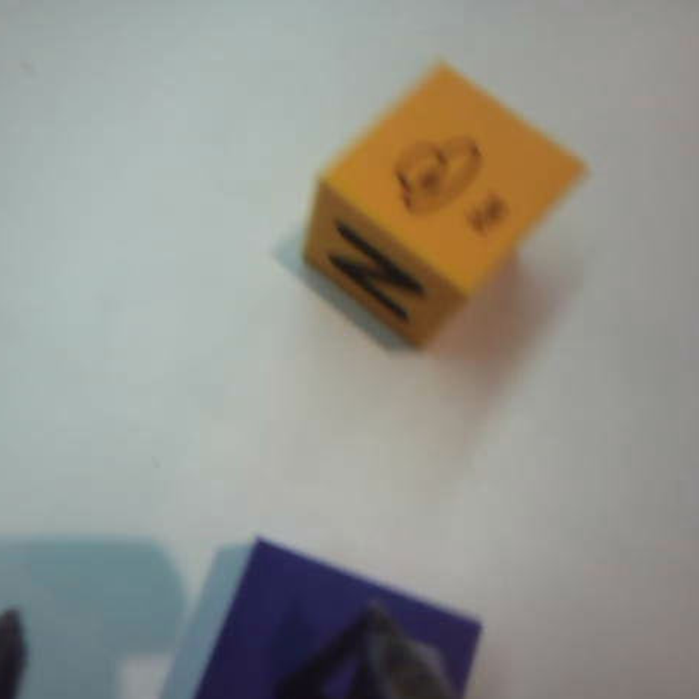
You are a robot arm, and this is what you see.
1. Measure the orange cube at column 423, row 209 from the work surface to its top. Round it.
5 centimeters
